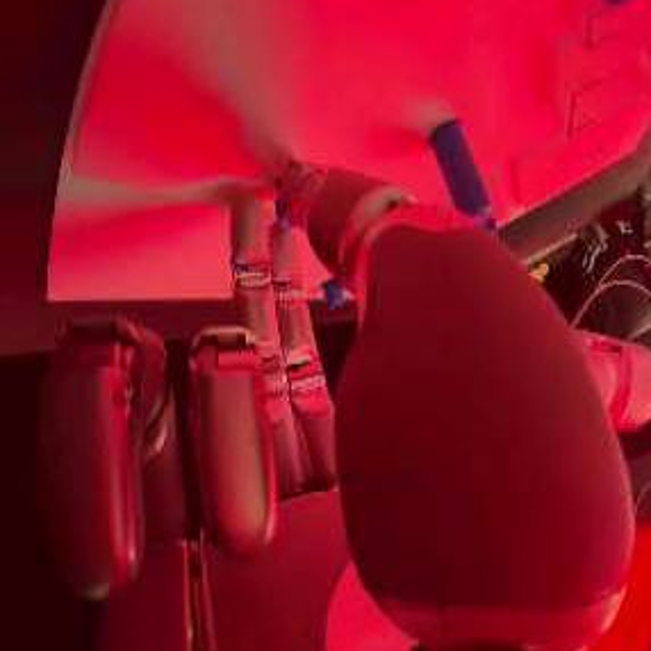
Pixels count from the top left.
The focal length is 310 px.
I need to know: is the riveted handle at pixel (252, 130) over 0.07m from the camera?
riveted handle not found
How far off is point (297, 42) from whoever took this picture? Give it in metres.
0.075m
